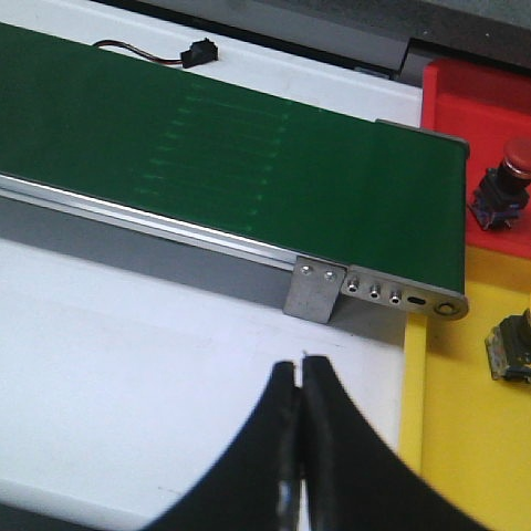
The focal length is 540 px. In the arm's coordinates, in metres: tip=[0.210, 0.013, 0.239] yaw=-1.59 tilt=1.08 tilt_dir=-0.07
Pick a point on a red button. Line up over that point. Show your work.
Red button: at (524, 154)
Spot straight below the gripper: below the picture
Gap right in the picture ≈ 0.190 m
Gap up in the picture ≈ 0.279 m
Picture right, in the arm's axes = (cos(yaw), sin(yaw)) = (cos(-1.59), sin(-1.59)) = (-0.019, -1.000)
Picture up, in the arm's axes = (-sin(yaw), cos(yaw)) = (1.000, -0.019)
Move = gap right × picture right + gap up × picture up = 0.190 × (-0.019, -1.000) + 0.279 × (1.000, -0.019) = (0.275, -0.195) m
New position = tip + move = (0.210, 0.013) + (0.275, -0.195) = (0.485, -0.182) m
Distance to move = √(0.275² + (-0.195)²) = 0.337 m
Lined up to begin with (within 0.02 m)? 0.337 ≥ 0.02, so no
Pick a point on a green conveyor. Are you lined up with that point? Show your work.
Green conveyor: at (90, 132)
Spot straight below the gripper: below the picture
Gap right in the picture ≈ -0.133 m
Gap up in the picture ≈ 0.264 m
Picture right, in the arm's axes = (cos(yaw), sin(yaw)) = (cos(-1.59), sin(-1.59)) = (-0.019, -1.000)
Picture up, in the arm's axes = (-sin(yaw), cos(yaw)) = (1.000, -0.019)
Move = gap right × picture right + gap up × picture up = -0.133 × (-0.019, -1.000) + 0.264 × (1.000, -0.019) = (0.267, 0.128) m
New position = tip + move = (0.210, 0.013) + (0.267, 0.128) = (0.477, 0.141) m
Distance to move = √(0.267² + 0.128²) = 0.296 m
Lined up (within 0.02 m)? 0.296 ≥ 0.02, so no
